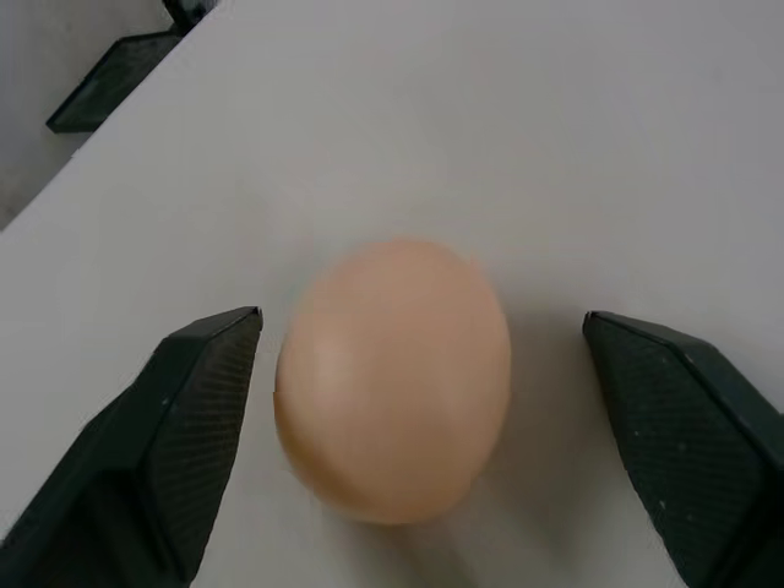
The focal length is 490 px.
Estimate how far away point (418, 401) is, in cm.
7.5
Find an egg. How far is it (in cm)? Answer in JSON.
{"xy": [393, 379], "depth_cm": 7.6}
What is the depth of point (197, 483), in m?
0.069
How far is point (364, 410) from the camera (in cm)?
7.5
